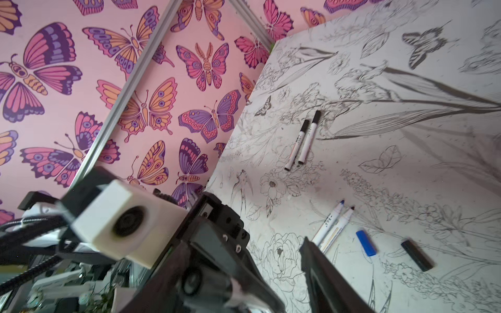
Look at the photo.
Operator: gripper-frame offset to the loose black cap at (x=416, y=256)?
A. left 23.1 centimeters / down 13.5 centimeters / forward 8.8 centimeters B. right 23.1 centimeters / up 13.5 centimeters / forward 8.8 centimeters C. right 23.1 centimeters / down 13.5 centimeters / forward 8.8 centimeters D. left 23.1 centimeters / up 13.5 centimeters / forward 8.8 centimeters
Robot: C.
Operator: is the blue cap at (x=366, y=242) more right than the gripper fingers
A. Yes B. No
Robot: A.
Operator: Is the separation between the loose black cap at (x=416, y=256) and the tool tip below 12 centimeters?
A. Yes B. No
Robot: B.
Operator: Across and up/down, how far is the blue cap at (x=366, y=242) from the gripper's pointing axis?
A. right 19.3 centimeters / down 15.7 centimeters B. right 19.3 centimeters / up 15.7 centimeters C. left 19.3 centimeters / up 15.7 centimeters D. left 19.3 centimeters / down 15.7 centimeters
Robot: A.
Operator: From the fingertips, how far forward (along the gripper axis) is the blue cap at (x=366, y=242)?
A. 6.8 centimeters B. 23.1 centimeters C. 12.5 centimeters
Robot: C.
